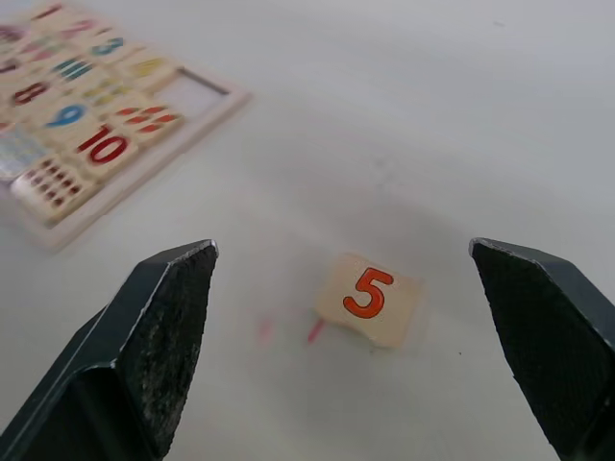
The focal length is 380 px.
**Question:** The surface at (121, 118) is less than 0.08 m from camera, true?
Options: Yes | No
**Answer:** No

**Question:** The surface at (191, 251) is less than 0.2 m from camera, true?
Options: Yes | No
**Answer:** Yes

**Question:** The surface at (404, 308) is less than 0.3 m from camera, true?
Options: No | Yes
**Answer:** Yes

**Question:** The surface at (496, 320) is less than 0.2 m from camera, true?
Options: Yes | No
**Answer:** Yes

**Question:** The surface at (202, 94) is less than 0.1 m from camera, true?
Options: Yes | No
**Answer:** No

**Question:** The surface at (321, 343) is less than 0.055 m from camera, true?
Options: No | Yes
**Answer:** No

